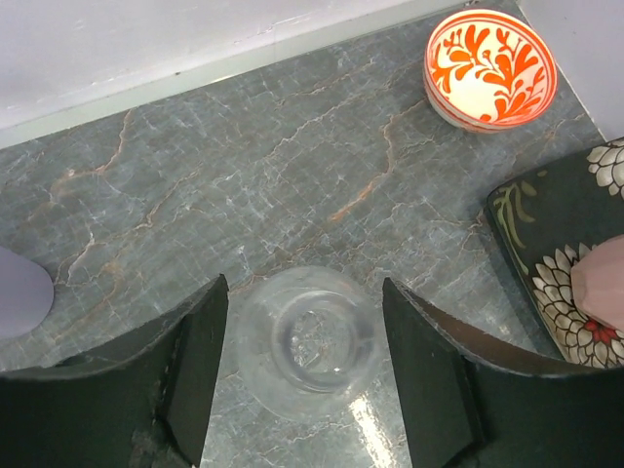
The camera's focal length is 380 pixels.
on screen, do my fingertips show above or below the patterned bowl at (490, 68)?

below

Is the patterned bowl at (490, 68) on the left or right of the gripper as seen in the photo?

right

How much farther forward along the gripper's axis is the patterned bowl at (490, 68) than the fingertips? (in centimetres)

27.4

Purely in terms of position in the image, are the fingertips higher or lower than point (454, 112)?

lower

